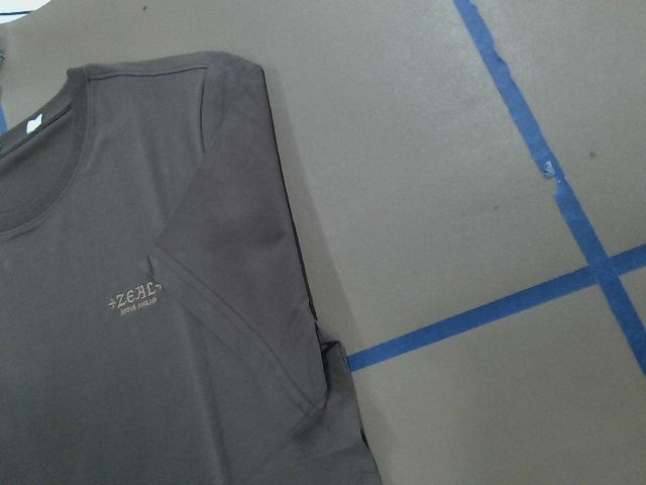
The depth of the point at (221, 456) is 30.7 cm.
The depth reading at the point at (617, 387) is 23.0 cm.
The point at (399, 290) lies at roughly 27.7 cm from the camera.
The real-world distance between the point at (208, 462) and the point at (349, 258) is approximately 16.6 cm.
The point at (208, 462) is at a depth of 31.1 cm.
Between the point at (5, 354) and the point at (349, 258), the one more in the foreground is the point at (349, 258).
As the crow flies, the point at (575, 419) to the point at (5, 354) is 43.1 cm.
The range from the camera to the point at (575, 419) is 23.5 cm.
